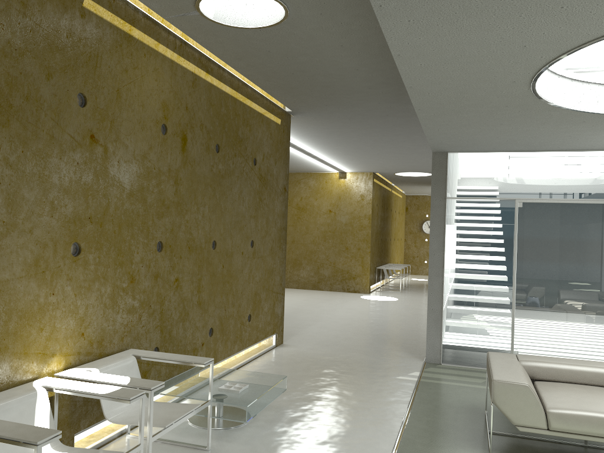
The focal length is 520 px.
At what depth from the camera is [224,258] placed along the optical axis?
5.63 meters

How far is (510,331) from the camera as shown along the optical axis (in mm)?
6407

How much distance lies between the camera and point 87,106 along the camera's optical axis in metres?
3.56

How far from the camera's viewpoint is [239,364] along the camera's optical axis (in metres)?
6.16

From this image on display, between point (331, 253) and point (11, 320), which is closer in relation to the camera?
point (11, 320)

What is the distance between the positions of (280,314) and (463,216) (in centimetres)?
283

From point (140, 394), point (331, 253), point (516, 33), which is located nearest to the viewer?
point (516, 33)

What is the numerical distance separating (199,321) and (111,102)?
7.56ft

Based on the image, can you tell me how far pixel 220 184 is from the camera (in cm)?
550

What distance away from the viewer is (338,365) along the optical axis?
6400mm

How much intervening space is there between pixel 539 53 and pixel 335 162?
9.50m

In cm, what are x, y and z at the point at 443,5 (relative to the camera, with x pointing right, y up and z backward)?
(66, 103, -245)

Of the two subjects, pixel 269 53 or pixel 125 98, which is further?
pixel 269 53

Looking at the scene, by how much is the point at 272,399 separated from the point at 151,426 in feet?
4.95

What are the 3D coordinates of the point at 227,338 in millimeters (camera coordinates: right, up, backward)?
(-818, -1236, -5782)

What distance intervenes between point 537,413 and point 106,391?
296cm

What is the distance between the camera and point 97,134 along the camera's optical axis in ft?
12.0

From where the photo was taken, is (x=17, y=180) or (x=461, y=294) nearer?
(x=17, y=180)

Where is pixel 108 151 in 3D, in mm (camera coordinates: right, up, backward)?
(-1396, 543, -3780)

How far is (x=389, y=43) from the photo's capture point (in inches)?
116

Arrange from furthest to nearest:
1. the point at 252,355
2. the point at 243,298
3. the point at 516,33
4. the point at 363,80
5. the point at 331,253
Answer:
the point at 331,253, the point at 252,355, the point at 243,298, the point at 363,80, the point at 516,33

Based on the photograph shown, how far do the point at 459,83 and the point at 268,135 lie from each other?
136 inches

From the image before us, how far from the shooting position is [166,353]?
394 centimetres
